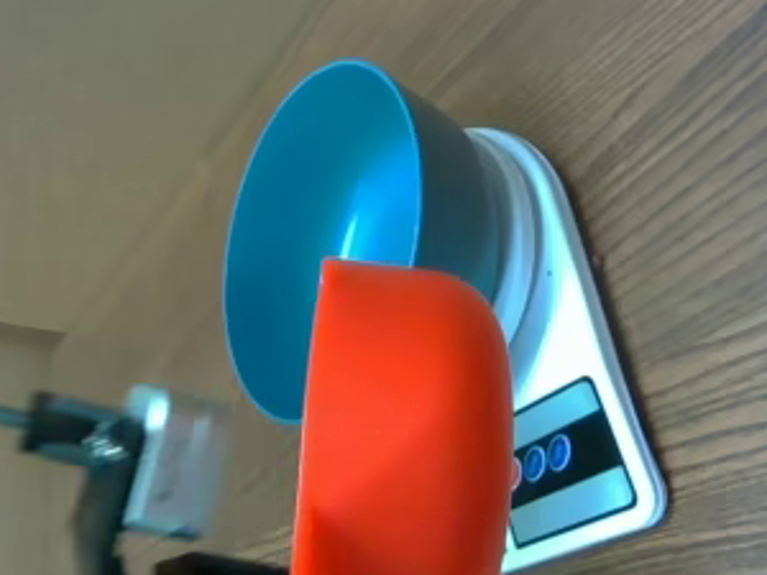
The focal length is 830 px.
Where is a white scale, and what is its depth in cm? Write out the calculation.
Position in the image: (586, 497)
Edges: (556, 175), (586, 545)
Span in pixels = √((586 − 556)² + (545 − 175)²) = 371 px
Real span ≈ 16.1 cm
Distance from the camera = focal length × real span / span in pixels = 830 × 16.1 / 371 = 36.0 cm
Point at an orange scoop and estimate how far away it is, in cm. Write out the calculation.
Position in the image: (405, 433)
Edges: (303, 451), (510, 468)
Span in pixels = √((510 − 303)² + (468 − 451)²) = 208 px
Real span ≈ 2.9 cm
Distance from the camera = focal length × real span / span in pixels = 830 × 2.9 / 208 = 11.6 cm
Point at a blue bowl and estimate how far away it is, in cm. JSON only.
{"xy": [364, 190], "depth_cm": 43.8}
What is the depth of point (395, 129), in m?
0.401
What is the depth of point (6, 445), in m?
1.016
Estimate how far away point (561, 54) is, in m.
0.402
